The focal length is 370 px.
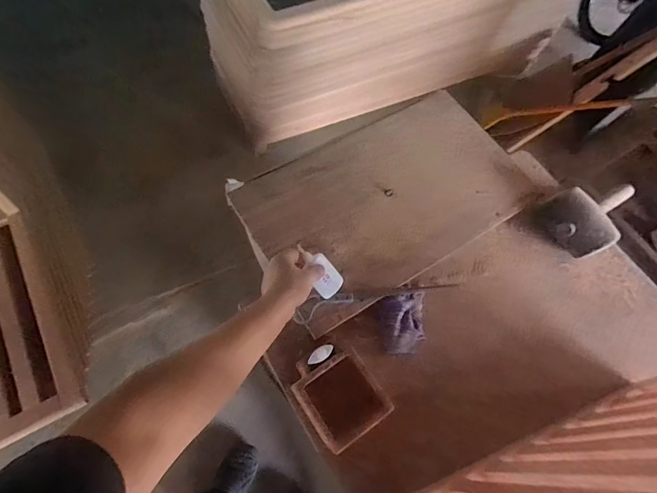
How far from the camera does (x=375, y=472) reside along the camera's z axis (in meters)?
0.640

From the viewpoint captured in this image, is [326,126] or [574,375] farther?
[326,126]

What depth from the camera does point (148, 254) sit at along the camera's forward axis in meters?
1.453

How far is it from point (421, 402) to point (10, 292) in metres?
0.980

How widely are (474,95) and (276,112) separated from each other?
998 mm

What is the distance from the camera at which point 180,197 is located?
1.734 meters

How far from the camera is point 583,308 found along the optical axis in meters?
0.815

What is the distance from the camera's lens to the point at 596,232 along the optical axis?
2.526 feet

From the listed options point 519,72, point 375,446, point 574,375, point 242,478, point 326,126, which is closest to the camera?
point 375,446

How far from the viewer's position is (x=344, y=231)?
745 mm

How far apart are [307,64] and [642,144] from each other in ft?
4.681

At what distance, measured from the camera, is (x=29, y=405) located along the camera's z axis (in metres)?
0.762

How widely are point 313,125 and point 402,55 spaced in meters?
0.450

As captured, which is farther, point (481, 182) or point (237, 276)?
point (237, 276)

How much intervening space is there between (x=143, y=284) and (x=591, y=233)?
4.760ft

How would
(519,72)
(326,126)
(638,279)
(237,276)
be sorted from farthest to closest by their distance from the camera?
(519,72), (326,126), (237,276), (638,279)

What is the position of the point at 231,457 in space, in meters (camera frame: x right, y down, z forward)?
(-0.299, 0.644, 1.096)

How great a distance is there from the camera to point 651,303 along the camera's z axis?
82.6cm

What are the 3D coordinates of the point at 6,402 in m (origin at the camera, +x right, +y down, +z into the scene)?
(-0.730, 0.355, 0.758)

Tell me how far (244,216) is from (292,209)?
0.330ft

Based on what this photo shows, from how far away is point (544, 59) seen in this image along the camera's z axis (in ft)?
6.038

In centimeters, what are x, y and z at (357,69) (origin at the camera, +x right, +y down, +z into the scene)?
(11.1, -72.4, 152.2)

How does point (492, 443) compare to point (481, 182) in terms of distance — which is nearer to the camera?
point (492, 443)
